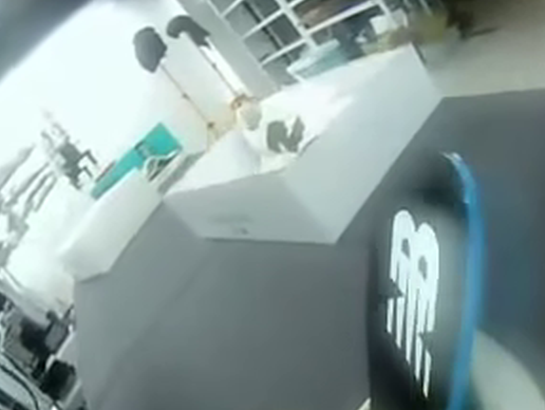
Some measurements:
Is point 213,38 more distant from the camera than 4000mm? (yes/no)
yes
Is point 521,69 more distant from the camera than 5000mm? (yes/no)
no
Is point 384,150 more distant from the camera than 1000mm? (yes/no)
no
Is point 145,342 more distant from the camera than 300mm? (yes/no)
yes
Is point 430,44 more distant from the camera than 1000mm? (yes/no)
yes
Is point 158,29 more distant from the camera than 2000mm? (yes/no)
yes
